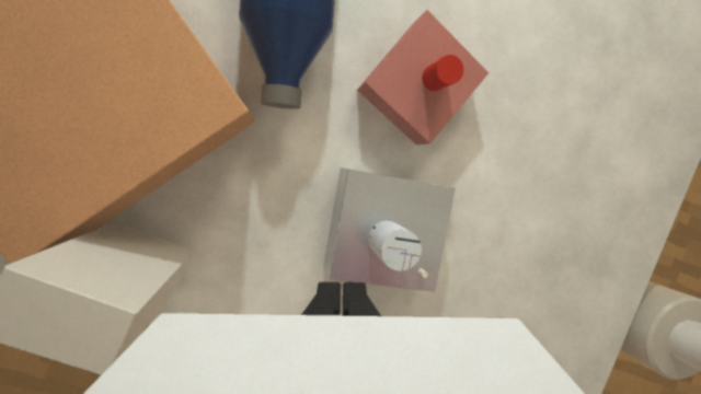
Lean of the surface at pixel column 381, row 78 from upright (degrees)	90
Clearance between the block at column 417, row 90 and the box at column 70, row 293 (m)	0.195
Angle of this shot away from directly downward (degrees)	12
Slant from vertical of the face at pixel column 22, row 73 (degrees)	90
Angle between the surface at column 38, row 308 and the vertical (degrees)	90
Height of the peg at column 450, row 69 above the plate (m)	0.030
